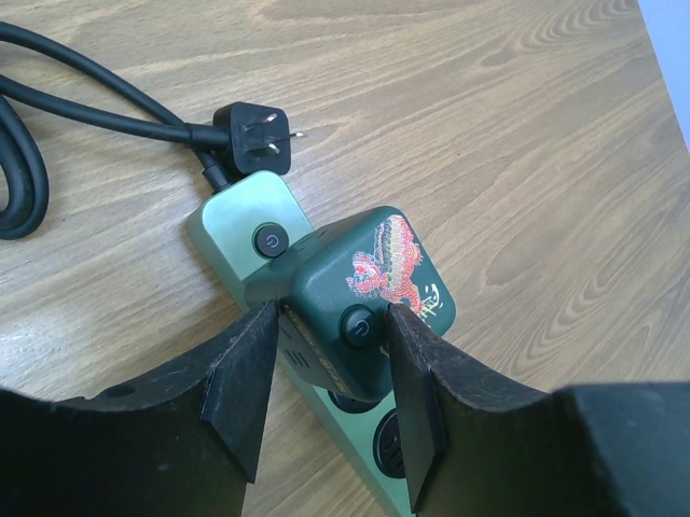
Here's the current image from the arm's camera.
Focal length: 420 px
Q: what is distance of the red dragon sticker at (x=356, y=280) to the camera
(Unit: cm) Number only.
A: 14.4
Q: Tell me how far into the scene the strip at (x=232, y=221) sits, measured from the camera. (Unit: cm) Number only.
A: 18.7
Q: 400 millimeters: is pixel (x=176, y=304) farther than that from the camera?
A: Nope.
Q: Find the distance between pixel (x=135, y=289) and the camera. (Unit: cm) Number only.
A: 19.1
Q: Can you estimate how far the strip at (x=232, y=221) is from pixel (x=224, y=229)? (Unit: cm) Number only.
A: 0.5
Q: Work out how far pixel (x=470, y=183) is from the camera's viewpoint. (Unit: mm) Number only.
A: 302
